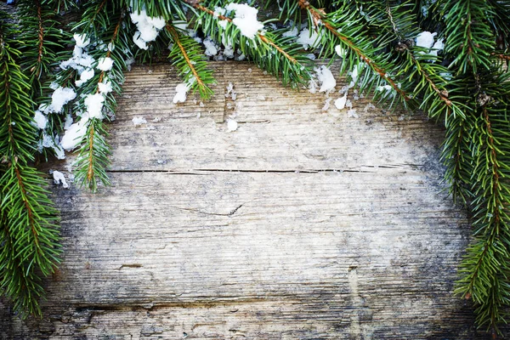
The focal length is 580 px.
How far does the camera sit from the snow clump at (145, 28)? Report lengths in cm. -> Looks like 51.7 centimetres.
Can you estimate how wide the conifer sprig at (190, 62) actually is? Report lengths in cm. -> My estimate is 2.6 centimetres.
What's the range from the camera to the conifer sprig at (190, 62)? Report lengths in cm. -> About 51.3 centimetres.
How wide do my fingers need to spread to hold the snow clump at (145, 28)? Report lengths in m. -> Close to 0.033 metres.
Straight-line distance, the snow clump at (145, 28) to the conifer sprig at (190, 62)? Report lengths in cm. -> roughly 5.2 centimetres
